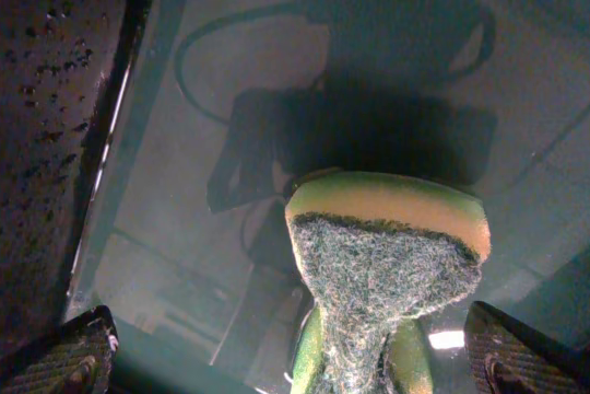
How far to the side of the end effector does the sponge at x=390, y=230 lie? (Unit: metres)
Answer:
0.025 m to the right
Could you estimate how far the sponge is from the camera? (Unit: metres)
Answer:
Approx. 0.089 m
